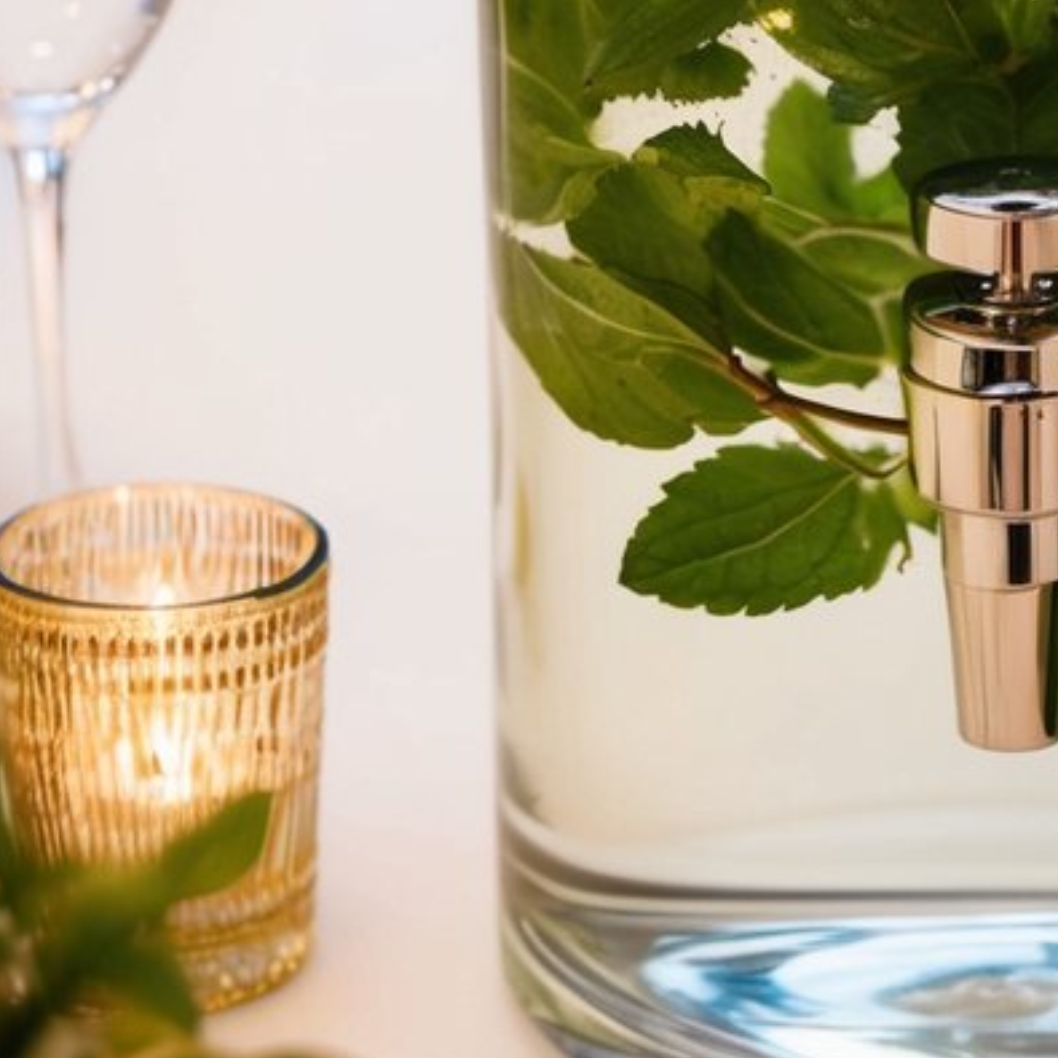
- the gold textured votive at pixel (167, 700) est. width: 2.2 inches
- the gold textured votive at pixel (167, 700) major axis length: 3.5 inches
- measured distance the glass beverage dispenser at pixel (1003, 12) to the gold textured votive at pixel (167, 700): 7.7 inches
